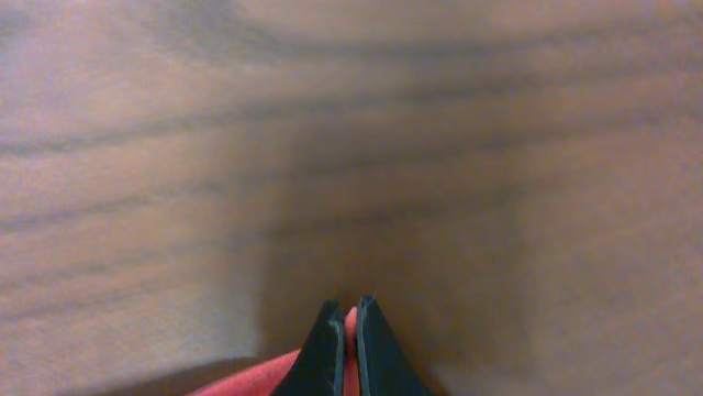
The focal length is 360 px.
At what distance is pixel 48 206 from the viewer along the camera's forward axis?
107mm

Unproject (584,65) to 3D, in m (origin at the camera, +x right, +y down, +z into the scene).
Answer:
(0.067, -0.037, 0.100)

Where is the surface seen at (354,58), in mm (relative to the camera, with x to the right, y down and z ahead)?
(2, -40, 104)

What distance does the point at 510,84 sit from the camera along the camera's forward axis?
0.101 meters

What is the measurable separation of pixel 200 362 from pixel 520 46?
0.419 feet

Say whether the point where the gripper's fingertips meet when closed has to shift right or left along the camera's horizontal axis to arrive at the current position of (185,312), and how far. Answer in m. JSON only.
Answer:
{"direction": "left", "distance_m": 0.046}

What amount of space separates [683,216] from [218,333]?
131 millimetres

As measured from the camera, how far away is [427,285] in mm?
97

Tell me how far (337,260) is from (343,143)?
0.033m

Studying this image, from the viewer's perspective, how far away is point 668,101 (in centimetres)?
9.7

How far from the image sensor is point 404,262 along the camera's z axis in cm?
9.8

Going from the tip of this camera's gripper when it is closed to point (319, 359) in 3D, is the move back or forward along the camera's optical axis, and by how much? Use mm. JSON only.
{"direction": "back", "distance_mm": 30}

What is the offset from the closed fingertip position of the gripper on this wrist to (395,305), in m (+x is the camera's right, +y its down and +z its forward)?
(0.013, -0.005, 0.003)

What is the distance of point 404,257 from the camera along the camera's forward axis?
99 mm

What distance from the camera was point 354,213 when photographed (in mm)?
100

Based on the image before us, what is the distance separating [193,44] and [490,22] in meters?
0.089

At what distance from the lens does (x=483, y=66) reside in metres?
0.102

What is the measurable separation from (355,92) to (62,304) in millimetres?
106

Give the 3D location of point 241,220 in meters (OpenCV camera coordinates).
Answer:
(-0.031, 0.007, 0.103)

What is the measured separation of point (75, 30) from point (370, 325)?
0.413 feet

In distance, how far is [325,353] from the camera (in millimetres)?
68

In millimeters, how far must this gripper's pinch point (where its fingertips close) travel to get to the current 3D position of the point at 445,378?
30
